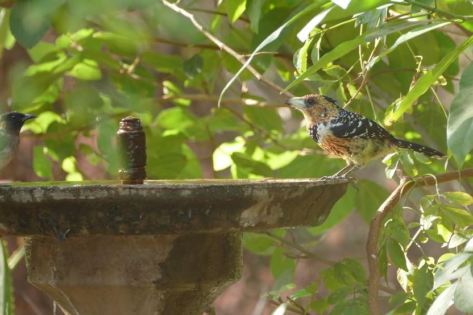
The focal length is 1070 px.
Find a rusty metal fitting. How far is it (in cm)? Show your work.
Position in the image: (131, 151)
Edge pixels: (130, 115), (132, 184)
Apparent size = √((132 - 130)² + (184 - 115)²) = 69 px
True size ≈ 10.1 cm
Depth = focal length × true size / apparent size = 1070 × 10.1 / 69 = 156.6 cm
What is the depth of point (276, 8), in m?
1.892
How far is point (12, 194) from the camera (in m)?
1.372
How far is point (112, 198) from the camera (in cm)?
136.8
